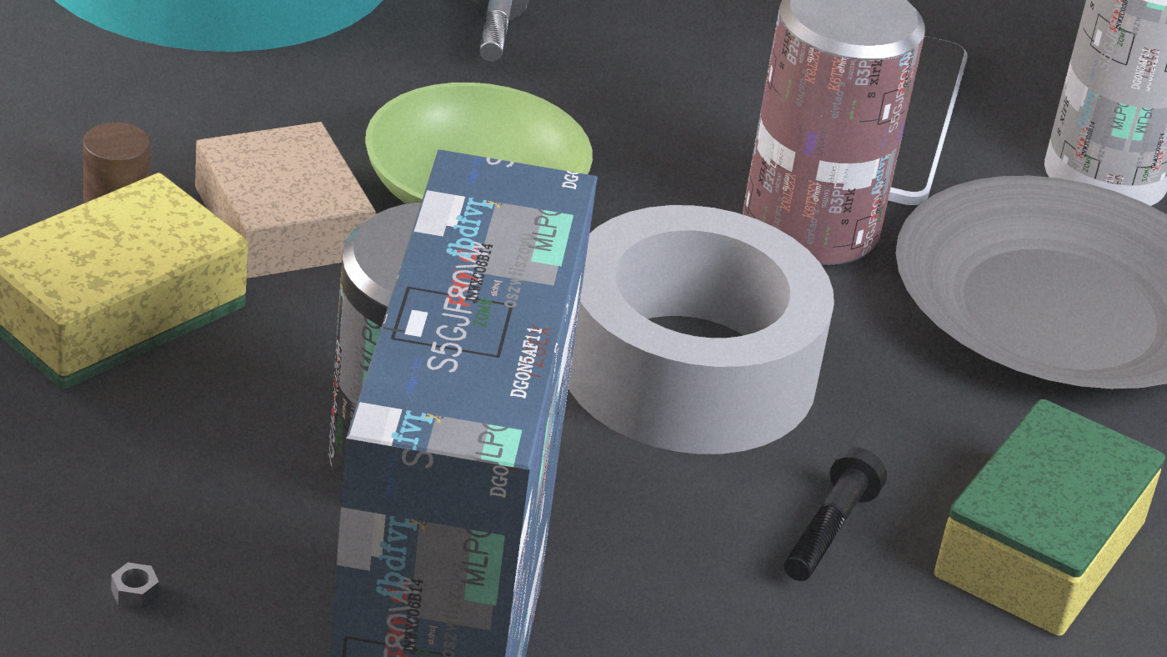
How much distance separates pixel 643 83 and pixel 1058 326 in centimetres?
25.9

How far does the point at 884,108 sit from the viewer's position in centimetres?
122.3

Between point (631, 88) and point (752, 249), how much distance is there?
20.3 cm

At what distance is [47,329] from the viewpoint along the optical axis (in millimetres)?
1136

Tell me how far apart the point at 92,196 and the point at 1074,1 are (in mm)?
567

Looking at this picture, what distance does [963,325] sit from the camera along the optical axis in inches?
48.66

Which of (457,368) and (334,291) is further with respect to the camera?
(334,291)

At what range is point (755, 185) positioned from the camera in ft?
4.169

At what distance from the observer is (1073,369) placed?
1.228 metres

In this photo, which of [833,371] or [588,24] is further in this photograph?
[588,24]

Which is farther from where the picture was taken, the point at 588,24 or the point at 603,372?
the point at 588,24

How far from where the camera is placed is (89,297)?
113.9 cm

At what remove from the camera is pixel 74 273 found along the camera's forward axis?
1.151 m

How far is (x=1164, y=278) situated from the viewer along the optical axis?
1283 mm

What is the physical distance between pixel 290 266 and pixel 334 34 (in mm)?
202

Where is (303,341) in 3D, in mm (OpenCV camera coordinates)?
(-122, 6, 1191)

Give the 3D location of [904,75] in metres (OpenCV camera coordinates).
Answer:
(0.143, -0.113, 1.219)
